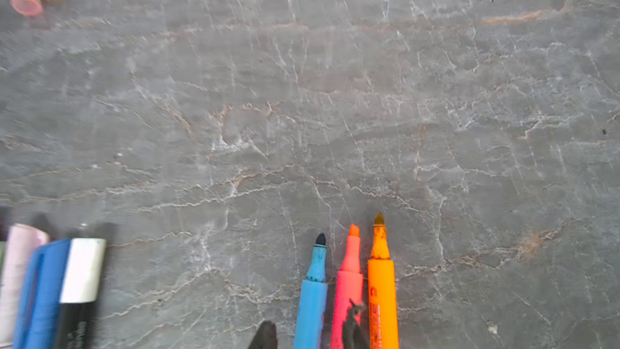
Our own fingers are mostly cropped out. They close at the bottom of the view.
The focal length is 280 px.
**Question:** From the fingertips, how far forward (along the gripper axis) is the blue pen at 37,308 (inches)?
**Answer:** Approx. 1.6 inches.

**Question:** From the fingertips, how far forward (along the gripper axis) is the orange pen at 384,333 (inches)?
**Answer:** Approx. 1.6 inches.

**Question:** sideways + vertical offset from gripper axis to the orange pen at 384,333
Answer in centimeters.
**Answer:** Right 4.3 centimeters and down 5.0 centimeters.

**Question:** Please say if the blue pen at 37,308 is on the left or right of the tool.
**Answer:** Left.

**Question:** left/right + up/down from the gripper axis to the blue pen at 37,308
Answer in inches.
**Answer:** Left 5.5 inches and down 1.4 inches.

